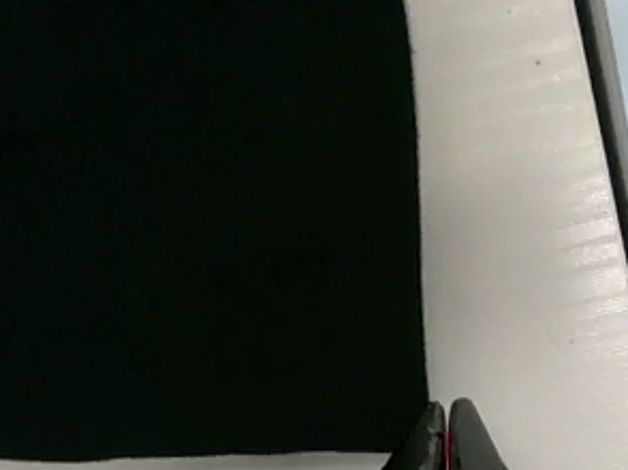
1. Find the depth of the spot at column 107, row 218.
173 millimeters
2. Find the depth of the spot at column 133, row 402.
181 millimeters
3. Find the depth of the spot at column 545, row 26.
150 millimeters
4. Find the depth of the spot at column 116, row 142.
169 millimeters
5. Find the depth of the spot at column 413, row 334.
165 millimeters
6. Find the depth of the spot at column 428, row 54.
155 millimeters
